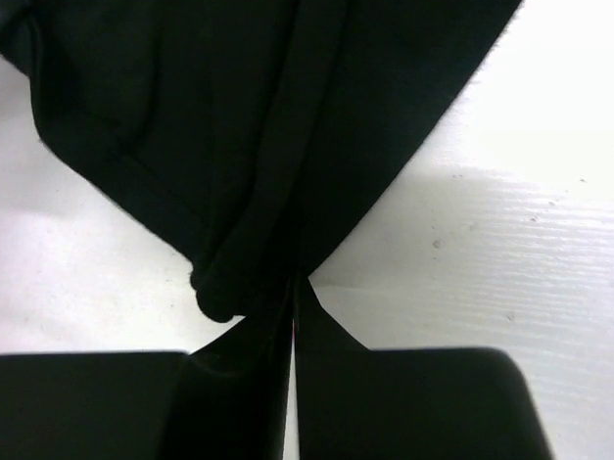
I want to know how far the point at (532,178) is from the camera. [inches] 4.6 inches
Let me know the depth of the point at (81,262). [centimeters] 19.8 centimeters
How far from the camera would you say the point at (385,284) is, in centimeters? 14.0 centimeters
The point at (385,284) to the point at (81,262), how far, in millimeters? 156 millimeters
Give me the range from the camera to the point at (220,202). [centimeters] 15.9 centimeters
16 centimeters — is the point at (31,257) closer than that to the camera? no
